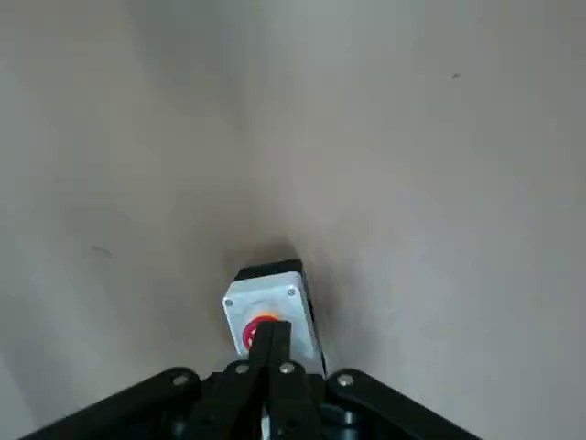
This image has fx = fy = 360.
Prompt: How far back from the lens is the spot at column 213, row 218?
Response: 36.8 cm.

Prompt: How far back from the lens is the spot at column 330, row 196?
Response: 35.3 cm.

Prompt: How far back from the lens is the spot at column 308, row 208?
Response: 35.8 cm.

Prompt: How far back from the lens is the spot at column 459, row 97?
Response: 32.0 cm.

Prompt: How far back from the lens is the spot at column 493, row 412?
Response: 41.0 cm.

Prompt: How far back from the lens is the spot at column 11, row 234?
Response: 38.8 cm.

